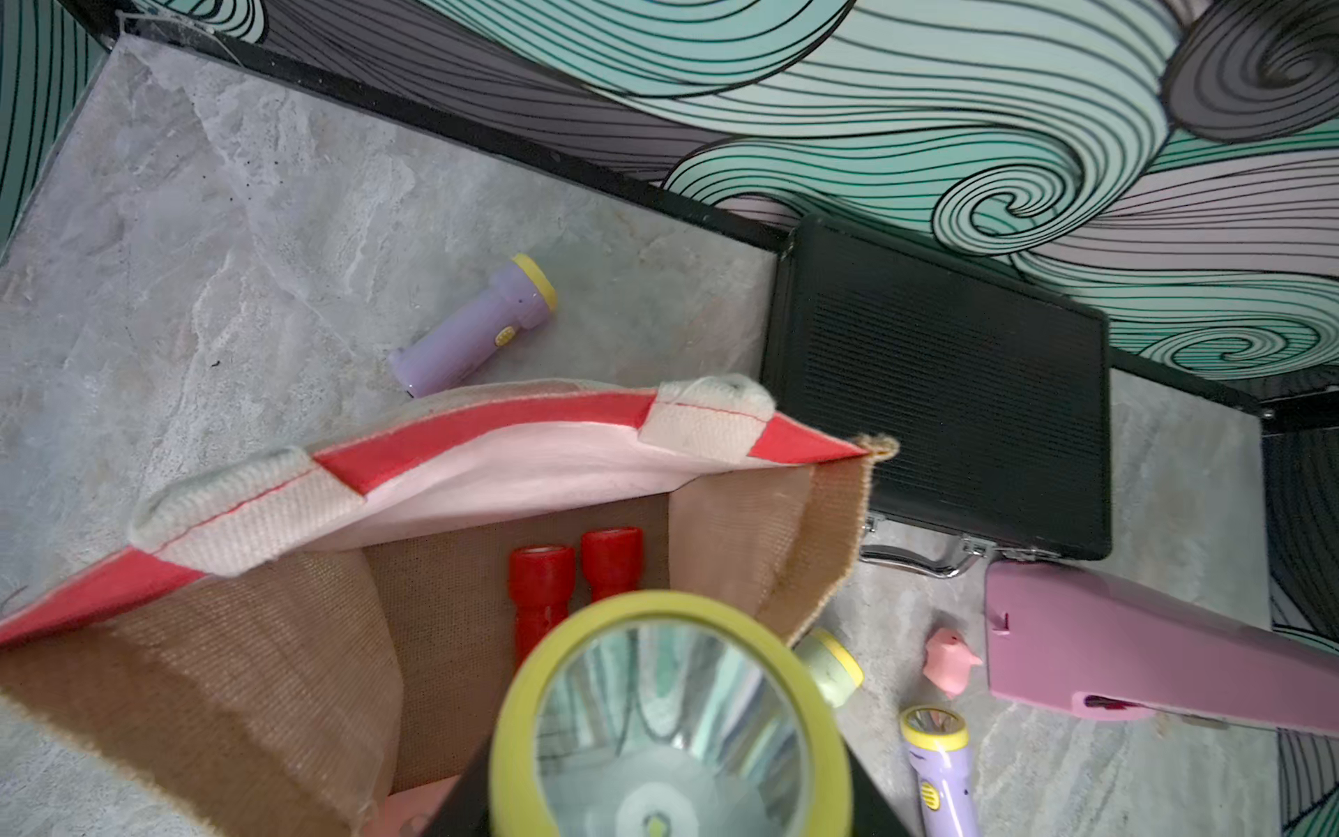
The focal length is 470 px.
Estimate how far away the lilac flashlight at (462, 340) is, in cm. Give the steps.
Actual size ≈ 12.0 cm
Edge pixels: (404, 386), (545, 277)
Apparent size = √((545 - 404)² + (386 - 277)²) = 178 px
Depth = focal length × actual size / apparent size = 470 × 12.0 / 178 = 31.7 cm
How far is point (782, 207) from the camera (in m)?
0.438
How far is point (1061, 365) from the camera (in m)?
0.396
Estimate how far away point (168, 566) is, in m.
0.112
